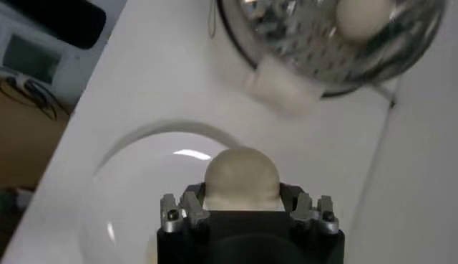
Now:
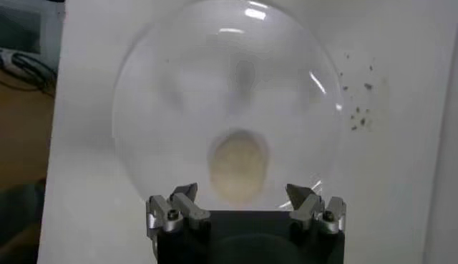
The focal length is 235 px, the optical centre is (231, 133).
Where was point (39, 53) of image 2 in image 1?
[50, 84]
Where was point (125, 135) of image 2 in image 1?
[90, 214]
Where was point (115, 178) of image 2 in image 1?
[72, 243]
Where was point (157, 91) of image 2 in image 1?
[124, 184]
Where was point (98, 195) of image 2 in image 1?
[54, 254]
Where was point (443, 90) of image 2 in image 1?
[348, 223]
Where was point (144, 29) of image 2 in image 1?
[128, 135]
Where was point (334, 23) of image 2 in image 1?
[273, 157]
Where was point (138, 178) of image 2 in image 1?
[89, 250]
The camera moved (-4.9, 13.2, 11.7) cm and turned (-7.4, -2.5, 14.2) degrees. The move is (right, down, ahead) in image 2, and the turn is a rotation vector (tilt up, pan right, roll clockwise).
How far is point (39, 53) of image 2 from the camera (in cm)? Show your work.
Same point in image 1: (50, 84)
Lens distortion: small
Without the rotation = (50, 84) rotated by (7.4, 2.5, -14.2) degrees = (52, 99)
Shift in y = 99 - 53 = 46 px
Pixels from centre = 99 - 133 = -34 px
Depth = (focal length × move down - pixels from centre × move ahead) / shift = (235 × 13.2 - (-34) × 11.7) / 46 = (3102 - (-397.8)) / 46 = 3499.8 / 46 = 76.1 cm
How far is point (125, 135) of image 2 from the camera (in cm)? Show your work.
Same point in image 1: (90, 214)
Lens distortion: small
Without the rotation = (90, 214) rotated by (7.4, 2.5, -14.2) degrees = (128, 209)
Shift in y = 209 - 135 = 74 px
Pixels from centre = 209 - 133 = 76 px
Depth = (focal length × move down - pixels from centre × move ahead) / shift = (235 × 13.2 - 76 × 11.7) / 74 = (3102 - 889.2) / 74 = 2212.8 / 74 = 29.9 cm
